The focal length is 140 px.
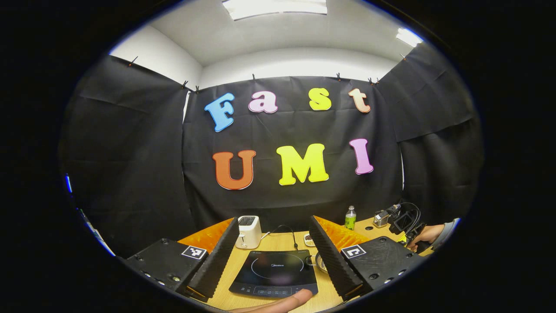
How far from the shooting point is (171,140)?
0.795m

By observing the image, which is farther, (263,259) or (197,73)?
(197,73)

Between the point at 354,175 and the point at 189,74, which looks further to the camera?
the point at 189,74

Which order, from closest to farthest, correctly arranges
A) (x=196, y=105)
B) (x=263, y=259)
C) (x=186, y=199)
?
(x=263, y=259) → (x=186, y=199) → (x=196, y=105)

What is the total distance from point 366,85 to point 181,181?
74.65 inches

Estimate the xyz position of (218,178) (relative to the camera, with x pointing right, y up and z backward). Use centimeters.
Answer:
(-40.3, -15.7, -89.5)

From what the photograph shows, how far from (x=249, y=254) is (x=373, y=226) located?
2.422 ft

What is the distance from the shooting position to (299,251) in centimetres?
47.9

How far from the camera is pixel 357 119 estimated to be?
3.071 ft

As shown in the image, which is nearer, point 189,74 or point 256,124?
point 256,124

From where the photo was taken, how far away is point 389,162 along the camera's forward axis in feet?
2.615

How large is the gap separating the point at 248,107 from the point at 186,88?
2.312 feet

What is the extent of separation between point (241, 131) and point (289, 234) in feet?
2.778

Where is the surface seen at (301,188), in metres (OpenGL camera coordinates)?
(0.161, -0.228, -0.887)

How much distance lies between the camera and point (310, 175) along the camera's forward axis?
2.960ft

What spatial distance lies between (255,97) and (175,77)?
130.3cm

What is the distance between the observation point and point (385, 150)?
0.828 meters

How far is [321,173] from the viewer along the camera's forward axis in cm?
89.7

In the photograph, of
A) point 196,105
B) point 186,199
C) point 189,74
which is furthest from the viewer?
point 189,74

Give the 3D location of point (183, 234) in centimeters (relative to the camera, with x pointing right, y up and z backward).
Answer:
(-65.7, -60.8, -66.1)

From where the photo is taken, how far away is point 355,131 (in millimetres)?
922

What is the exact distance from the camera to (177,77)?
45.27 inches

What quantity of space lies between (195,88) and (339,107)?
141.7 centimetres
